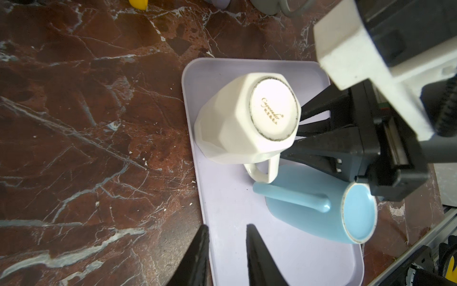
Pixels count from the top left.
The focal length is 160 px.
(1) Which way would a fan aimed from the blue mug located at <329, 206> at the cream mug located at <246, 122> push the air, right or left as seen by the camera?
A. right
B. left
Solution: B. left
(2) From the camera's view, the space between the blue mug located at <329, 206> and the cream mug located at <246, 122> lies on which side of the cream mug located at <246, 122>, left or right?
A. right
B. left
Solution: A. right
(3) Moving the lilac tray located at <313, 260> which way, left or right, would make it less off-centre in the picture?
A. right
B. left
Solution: B. left
